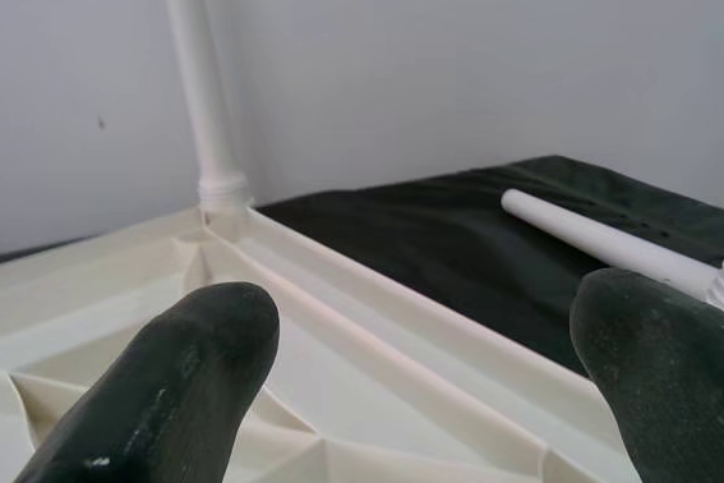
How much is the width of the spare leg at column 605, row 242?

3.0 centimetres

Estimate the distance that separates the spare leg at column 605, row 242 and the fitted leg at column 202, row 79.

38.7 centimetres

